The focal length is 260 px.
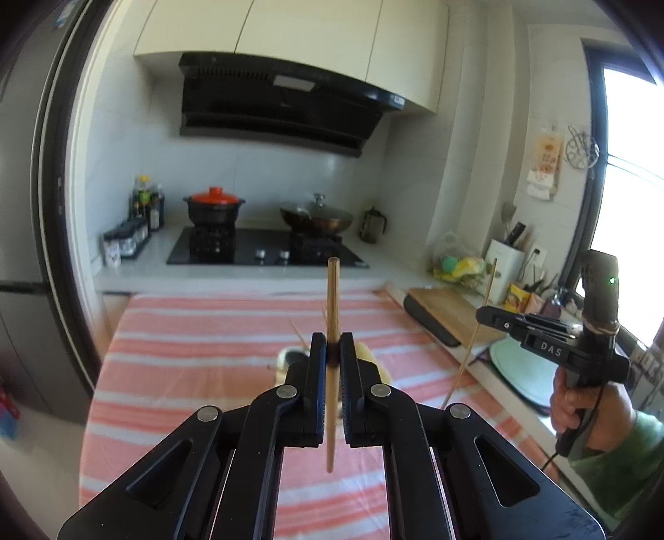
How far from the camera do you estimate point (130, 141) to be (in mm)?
682

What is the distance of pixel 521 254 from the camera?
0.86m

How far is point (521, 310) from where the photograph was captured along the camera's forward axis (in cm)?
85.9

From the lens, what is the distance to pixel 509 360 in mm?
545

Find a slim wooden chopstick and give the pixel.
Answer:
[333, 298]

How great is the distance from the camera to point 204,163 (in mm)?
1023

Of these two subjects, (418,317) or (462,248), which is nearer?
(418,317)

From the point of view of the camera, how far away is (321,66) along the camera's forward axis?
69.4cm

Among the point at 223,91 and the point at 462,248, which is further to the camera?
the point at 462,248

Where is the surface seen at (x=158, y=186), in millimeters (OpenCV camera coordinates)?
(-786, -404, 931)

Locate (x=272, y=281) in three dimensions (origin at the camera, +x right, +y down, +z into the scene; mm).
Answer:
(-175, 18, 772)

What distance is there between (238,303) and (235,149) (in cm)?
78.2

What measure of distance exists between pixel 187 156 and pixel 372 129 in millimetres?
893

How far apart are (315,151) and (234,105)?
492mm

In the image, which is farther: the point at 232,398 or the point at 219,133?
the point at 219,133

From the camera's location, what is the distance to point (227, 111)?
843mm

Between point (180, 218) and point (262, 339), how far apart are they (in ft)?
2.86

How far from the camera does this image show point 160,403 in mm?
348
